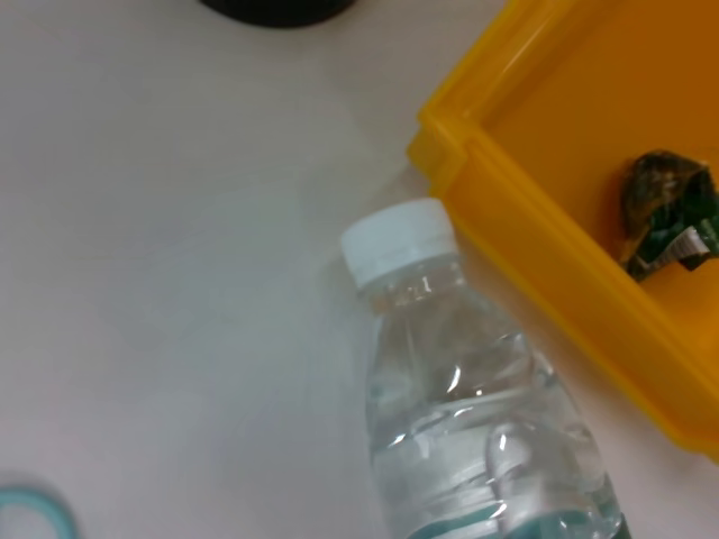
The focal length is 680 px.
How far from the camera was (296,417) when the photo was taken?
0.209 m

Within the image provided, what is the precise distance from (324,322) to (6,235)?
9.8 centimetres

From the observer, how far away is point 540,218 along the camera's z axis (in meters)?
0.186

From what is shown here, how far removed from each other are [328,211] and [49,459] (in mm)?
110

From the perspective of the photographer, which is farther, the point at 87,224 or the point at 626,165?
the point at 626,165

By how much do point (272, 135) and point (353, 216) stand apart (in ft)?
0.125

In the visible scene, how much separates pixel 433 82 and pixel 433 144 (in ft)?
0.176

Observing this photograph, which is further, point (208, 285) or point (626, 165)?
point (626, 165)

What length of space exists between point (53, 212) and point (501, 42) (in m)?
0.142

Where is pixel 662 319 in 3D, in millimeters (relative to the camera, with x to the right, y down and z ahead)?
(82, 13, 191)

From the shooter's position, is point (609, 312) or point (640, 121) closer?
point (609, 312)

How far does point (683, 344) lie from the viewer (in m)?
0.192

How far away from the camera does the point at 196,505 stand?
198 mm

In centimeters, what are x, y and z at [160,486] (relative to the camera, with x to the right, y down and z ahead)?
(-5.9, 6.2, 19.7)

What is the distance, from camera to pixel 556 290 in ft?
0.688

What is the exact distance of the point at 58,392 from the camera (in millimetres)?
196

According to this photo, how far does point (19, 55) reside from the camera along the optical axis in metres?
0.215

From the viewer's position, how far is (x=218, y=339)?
0.687 ft

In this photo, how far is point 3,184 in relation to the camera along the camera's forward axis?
0.206 meters

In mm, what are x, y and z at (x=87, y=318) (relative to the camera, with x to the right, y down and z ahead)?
(-82, 14, 202)

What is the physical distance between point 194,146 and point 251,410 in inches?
3.40
